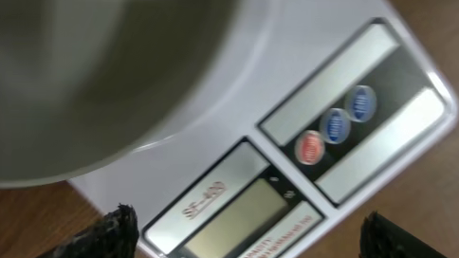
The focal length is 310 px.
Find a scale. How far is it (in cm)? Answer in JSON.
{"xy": [280, 146], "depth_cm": 13.5}
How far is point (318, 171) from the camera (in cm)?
13.9
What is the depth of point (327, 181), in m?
0.140
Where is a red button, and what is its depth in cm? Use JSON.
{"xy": [309, 148], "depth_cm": 13.6}
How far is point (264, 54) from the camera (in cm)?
12.6
